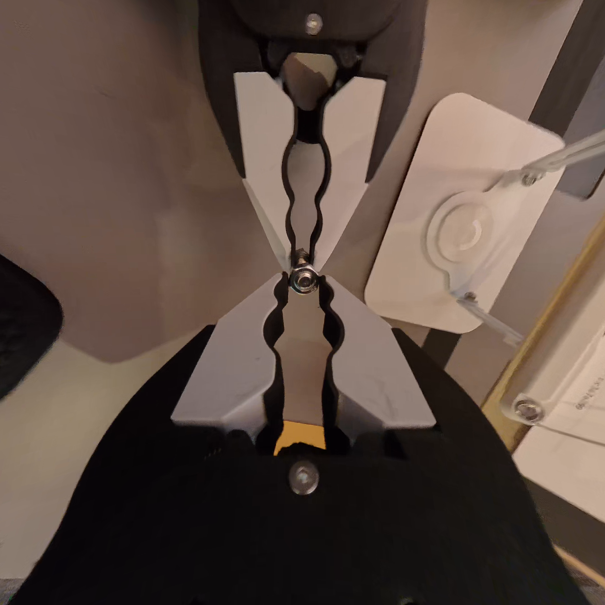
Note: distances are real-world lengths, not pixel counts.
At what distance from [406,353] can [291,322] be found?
0.215 m

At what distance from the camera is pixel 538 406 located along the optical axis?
0.432ft

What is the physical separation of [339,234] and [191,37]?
0.208 metres

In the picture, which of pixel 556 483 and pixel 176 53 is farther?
pixel 176 53

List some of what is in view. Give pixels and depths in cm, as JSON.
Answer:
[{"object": "bolt", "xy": [302, 258], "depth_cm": 15.5}, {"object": "nut", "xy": [304, 282], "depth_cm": 14.2}]

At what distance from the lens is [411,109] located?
0.237 m

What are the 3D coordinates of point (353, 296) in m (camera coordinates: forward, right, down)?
(0.113, 0.022, -0.003)

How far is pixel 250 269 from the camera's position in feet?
0.877

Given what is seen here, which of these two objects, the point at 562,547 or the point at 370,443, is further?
the point at 562,547

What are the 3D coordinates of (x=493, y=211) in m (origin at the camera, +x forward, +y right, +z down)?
(0.273, 0.205, -0.098)

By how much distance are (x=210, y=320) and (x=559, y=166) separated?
361 millimetres

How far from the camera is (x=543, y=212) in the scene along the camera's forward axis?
288 mm

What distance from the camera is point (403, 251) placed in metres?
0.278

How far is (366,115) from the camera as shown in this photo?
0.378ft

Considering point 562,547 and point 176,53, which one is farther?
point 176,53

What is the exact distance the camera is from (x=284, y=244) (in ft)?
0.481

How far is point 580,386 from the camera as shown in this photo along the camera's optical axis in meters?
0.130

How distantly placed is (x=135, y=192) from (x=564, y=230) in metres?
0.465
